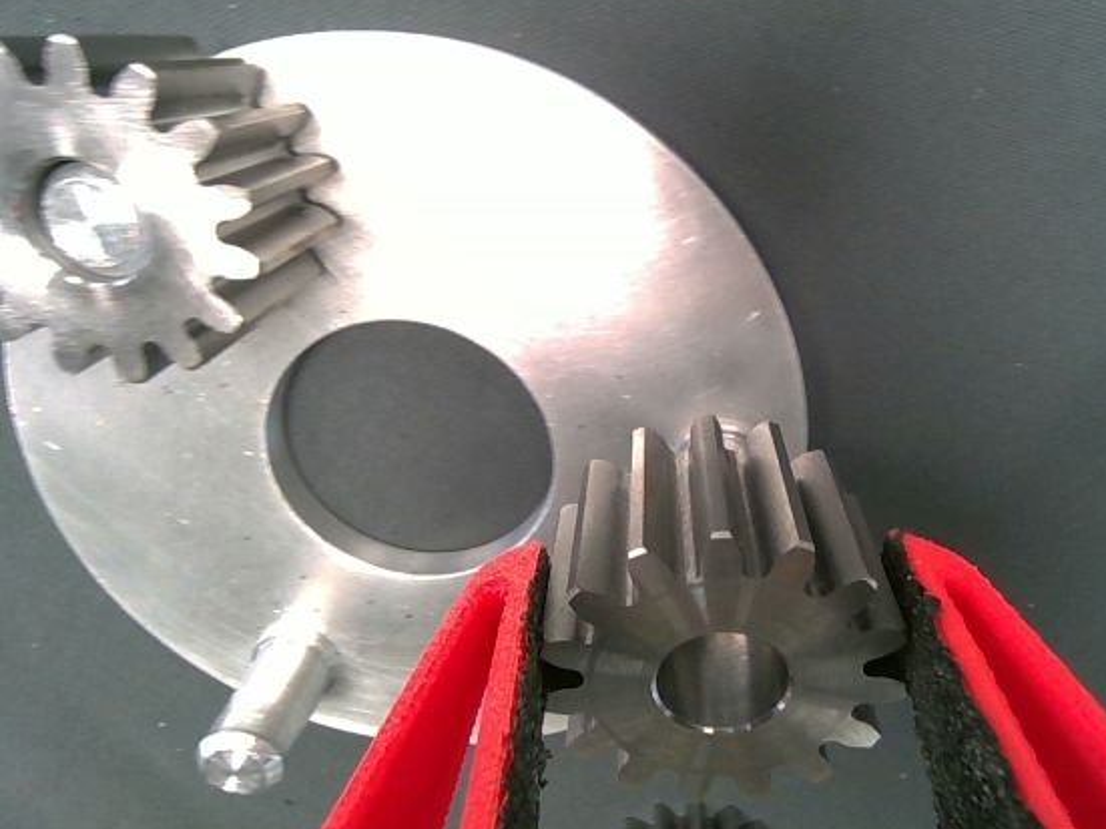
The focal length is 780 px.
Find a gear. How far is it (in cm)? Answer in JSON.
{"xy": [719, 599], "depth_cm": 8.1}
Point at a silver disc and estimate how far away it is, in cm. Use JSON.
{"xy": [518, 217], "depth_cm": 11.5}
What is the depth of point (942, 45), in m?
0.113
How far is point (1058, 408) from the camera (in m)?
0.135
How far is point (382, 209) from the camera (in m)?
0.114
